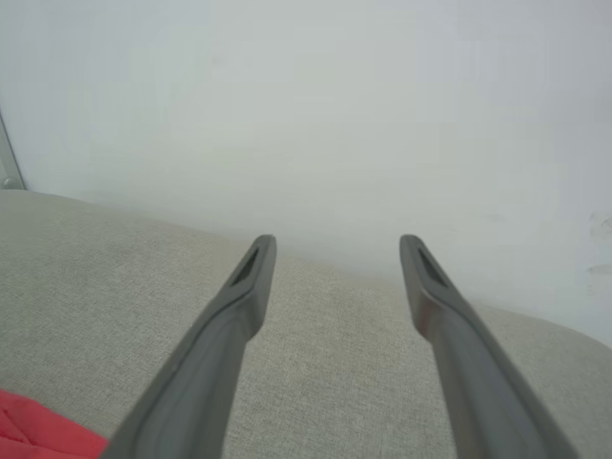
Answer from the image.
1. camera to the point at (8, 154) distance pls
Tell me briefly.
Around 88.8 centimetres.
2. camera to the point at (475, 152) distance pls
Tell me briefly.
Around 49.2 centimetres.
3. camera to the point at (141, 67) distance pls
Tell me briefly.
Around 63.8 centimetres.
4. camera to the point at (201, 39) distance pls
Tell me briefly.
Around 57.2 centimetres.
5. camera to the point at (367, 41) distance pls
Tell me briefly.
Around 48.0 centimetres.
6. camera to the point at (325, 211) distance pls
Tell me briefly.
Around 63.3 centimetres.
